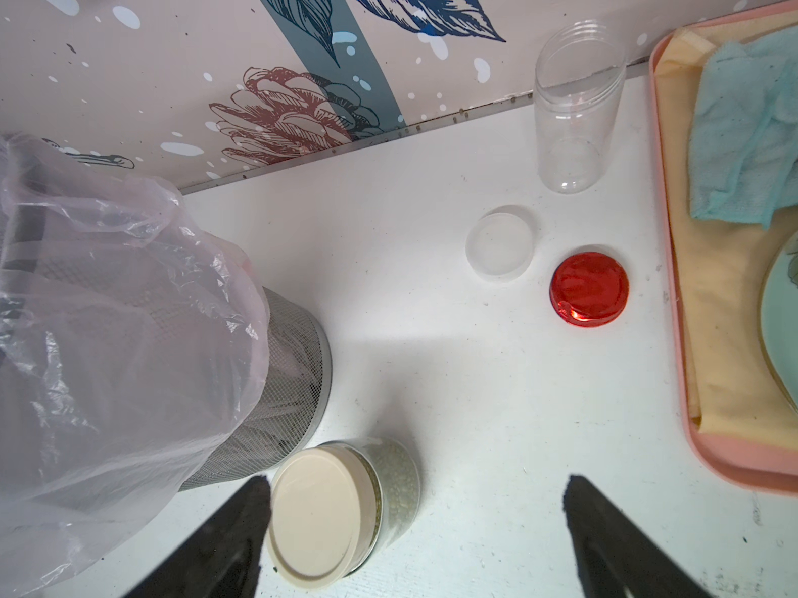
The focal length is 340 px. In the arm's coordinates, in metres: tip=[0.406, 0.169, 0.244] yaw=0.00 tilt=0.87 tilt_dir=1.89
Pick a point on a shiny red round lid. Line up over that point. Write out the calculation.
Shiny red round lid: pixel (591, 289)
Going straight down, the gripper lands at: (509, 452)
Gap right in the picture: about 0.082 m
Gap up in the picture: about 0.128 m
Picture right, in the arm's axes = (cos(yaw), sin(yaw)) = (cos(0.00), sin(0.00)) = (1.000, 0.000)
Picture up, in the arm's axes = (-sin(yaw), cos(yaw)) = (0.000, 1.000)
Move = gap right * picture right + gap up * picture up = 0.082 * (1.000, 0.000) + 0.128 * (0.000, 1.000) = (0.082, 0.128) m
New position = tip + move = (0.406, 0.169) + (0.082, 0.128) = (0.488, 0.297) m
Distance to move = sqrt(0.082^2 + 0.128^2) = 0.152 m
Lined up to begin with (within 0.02 m)? 0.152 >= 0.02, so no
